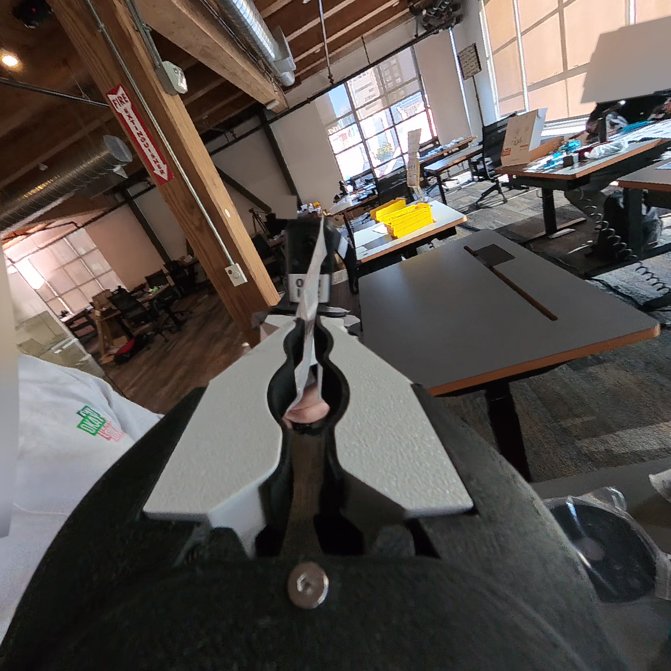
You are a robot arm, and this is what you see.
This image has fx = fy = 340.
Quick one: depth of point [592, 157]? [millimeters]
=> 2277 mm
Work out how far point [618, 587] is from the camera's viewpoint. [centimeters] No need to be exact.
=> 53 cm
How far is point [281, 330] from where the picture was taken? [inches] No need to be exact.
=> 5 in
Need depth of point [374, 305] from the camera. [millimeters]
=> 1665 mm
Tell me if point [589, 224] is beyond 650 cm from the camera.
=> No
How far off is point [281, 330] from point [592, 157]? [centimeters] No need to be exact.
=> 290 cm
